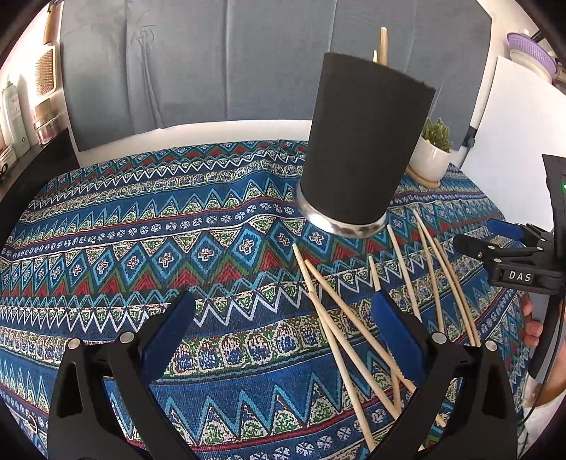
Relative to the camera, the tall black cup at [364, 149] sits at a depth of 15.8 centimetres.
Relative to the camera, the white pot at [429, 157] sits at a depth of 29.5 centimetres.
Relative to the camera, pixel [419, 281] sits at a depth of 18.3 centimetres.
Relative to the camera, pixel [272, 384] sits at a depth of 11.6 centimetres.
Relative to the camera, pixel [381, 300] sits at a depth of 9.8 centimetres.
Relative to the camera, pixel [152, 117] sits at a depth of 34.3 centimetres.
